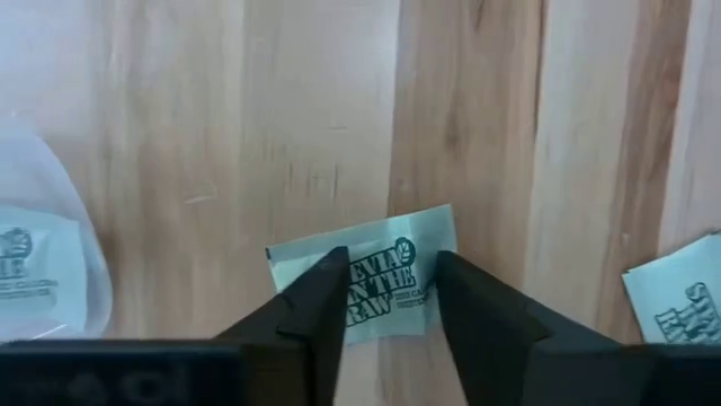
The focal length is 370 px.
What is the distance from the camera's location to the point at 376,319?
0.371 feet

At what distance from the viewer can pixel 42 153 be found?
0.10m

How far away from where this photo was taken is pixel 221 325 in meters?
0.11

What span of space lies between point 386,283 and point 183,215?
0.06 m

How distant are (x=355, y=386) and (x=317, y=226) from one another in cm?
5.4

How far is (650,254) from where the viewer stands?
0.12 metres

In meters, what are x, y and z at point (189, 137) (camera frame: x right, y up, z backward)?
(-0.050, 0.020, -0.105)

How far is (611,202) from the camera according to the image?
11.6 centimetres

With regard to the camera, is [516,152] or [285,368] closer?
[285,368]

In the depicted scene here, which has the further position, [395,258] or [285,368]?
[395,258]

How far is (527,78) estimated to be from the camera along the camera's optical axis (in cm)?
10.9

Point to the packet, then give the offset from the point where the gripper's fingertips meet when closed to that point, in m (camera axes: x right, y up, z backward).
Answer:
[368,281], offset (-0.008, -0.004, -0.001)

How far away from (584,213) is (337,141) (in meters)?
0.08

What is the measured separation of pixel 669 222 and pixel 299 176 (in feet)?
0.40

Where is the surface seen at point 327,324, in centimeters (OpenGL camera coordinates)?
(-0.7, -2.4, -7.4)

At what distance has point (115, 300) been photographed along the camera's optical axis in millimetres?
109

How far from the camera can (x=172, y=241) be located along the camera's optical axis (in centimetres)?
10.8
